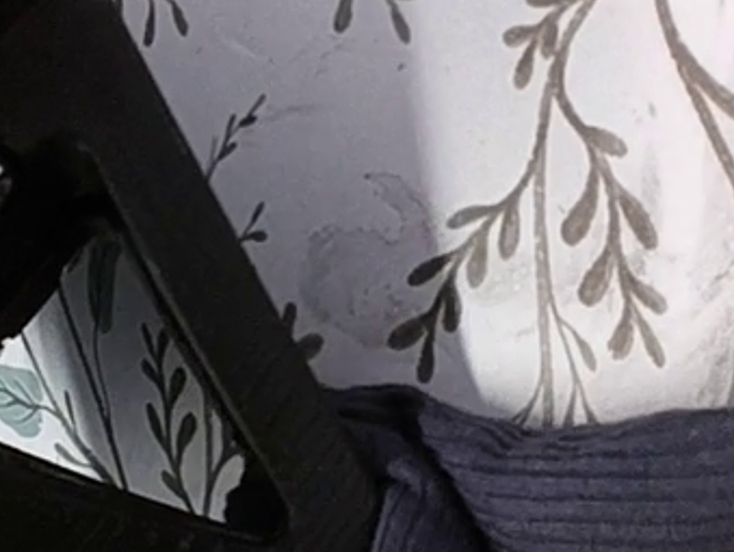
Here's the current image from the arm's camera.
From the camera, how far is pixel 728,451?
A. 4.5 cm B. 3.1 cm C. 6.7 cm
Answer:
C
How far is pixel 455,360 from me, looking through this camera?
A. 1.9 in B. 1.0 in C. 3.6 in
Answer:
C
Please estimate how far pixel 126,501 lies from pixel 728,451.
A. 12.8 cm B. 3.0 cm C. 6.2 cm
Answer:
C
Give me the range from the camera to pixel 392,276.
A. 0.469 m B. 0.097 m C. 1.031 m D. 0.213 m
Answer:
B
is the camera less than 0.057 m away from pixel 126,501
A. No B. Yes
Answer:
A
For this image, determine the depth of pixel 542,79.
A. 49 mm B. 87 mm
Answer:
B
